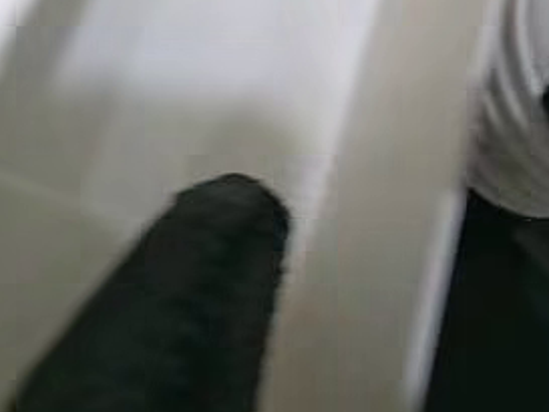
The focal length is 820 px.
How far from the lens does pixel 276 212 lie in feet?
0.30

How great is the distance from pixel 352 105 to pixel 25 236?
0.196ft

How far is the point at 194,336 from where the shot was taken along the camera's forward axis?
0.07 meters

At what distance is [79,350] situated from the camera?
0.233 ft

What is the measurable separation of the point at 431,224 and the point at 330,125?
0.102ft

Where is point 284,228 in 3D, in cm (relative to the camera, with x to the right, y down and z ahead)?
(0.1, 0.2, 9.3)

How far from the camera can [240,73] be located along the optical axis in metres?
0.14

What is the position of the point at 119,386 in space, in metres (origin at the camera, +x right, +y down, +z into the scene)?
(-0.011, 0.013, 0.066)

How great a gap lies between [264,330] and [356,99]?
0.06m

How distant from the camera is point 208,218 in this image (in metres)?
0.09

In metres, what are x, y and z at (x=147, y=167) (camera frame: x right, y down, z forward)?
(-0.018, -0.006, 0.121)

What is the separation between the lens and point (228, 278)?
79 mm

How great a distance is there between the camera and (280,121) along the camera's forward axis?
133 millimetres

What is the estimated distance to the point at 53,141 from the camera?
11.1 centimetres

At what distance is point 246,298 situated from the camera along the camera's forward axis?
8.0cm
